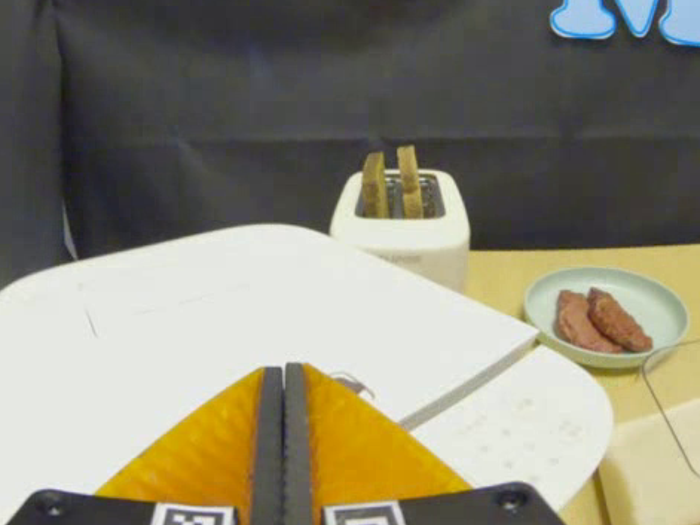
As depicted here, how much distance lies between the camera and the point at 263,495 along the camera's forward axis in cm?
8.8

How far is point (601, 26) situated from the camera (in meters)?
0.578

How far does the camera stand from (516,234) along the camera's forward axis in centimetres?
76.6

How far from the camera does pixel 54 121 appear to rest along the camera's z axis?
77.0 centimetres

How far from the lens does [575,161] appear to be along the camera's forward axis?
0.690m

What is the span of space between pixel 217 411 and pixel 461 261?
32.5cm

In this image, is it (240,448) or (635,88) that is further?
(635,88)

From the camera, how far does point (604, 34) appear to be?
0.585m

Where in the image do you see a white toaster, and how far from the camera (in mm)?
[399,232], 423 mm

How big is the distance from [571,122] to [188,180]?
0.664 meters

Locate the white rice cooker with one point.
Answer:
(199, 323)

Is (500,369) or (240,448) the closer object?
(240,448)

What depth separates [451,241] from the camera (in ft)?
1.334

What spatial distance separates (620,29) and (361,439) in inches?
30.23

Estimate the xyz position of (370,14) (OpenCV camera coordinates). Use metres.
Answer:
(0.043, -0.420, 0.625)

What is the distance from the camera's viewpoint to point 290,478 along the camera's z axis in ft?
0.311

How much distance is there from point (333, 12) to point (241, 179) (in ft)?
1.156

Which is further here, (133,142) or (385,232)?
(133,142)

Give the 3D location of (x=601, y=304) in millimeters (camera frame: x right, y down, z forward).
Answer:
(302, 72, 517)
